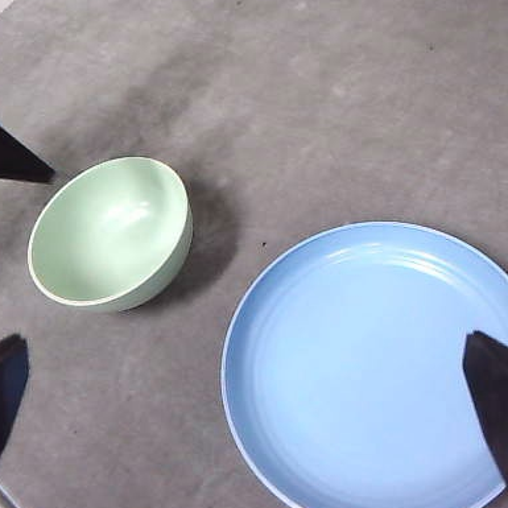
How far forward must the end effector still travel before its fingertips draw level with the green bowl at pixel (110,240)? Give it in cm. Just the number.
37.0
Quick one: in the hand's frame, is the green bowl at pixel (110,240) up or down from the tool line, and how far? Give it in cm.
down 14.1
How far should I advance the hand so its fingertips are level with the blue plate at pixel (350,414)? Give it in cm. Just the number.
20.0
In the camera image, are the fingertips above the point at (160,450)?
yes
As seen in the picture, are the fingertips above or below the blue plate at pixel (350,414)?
above
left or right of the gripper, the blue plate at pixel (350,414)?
right
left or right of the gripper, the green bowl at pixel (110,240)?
left
